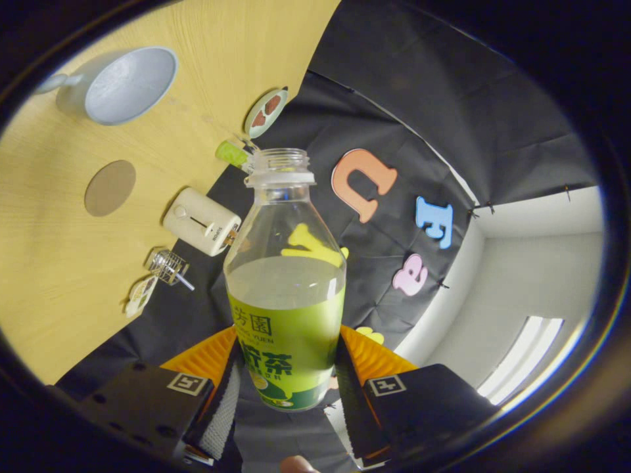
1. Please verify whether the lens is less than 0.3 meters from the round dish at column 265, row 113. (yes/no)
No
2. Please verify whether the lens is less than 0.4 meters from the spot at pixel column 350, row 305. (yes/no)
No
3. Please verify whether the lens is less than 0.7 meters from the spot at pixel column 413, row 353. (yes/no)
No
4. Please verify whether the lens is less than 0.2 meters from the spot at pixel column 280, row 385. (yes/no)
Yes
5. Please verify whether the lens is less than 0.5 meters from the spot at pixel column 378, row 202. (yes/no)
No
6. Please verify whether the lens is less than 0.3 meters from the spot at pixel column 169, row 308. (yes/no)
No
